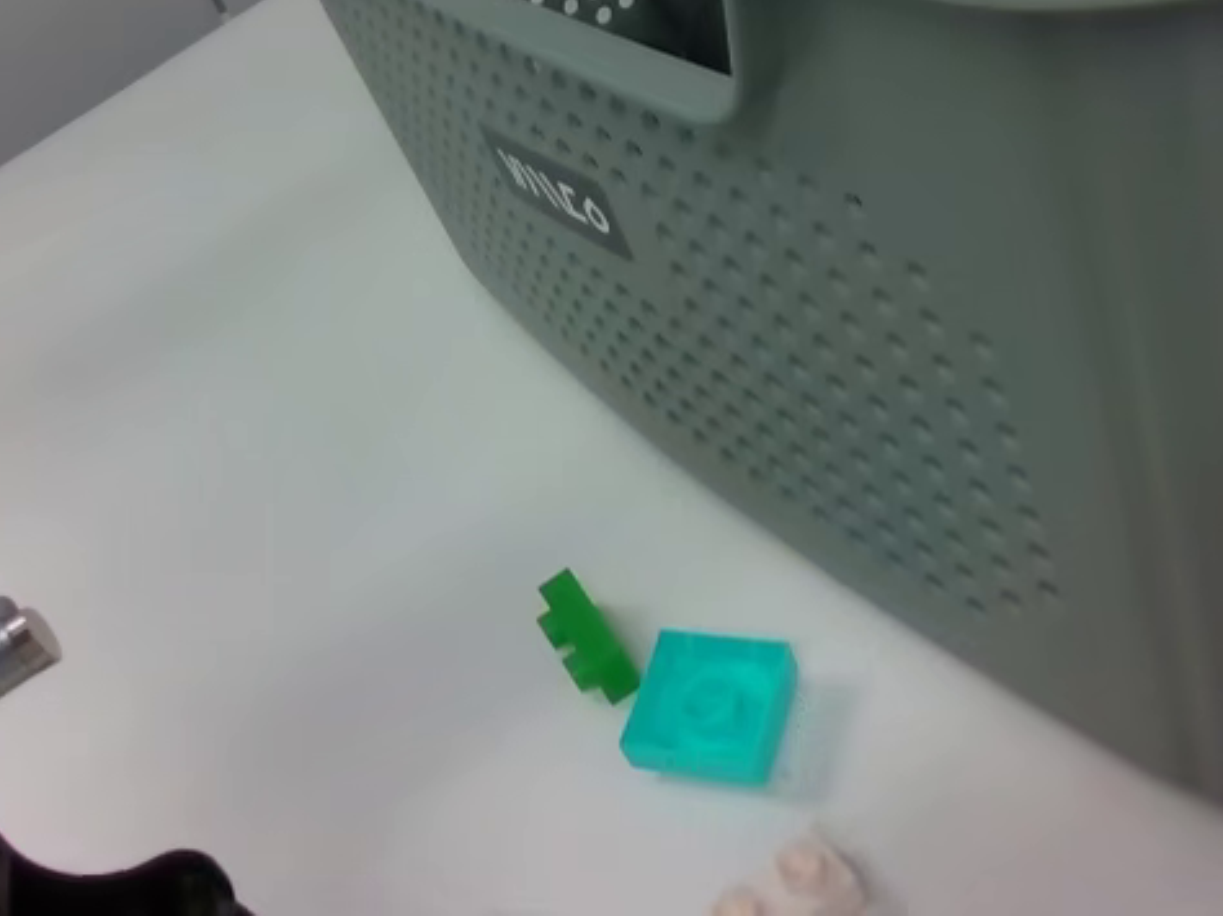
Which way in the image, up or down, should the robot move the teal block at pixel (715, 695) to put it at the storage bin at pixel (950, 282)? Up
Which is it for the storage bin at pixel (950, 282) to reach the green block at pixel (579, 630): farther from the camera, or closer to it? Farther
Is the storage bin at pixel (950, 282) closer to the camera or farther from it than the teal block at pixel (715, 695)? Closer
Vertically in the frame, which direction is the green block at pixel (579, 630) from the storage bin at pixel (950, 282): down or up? Down
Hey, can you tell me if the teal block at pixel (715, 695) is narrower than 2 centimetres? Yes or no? No
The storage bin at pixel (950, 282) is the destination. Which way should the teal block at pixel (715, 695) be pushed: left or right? Right
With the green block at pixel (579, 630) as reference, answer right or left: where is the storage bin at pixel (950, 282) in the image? Right
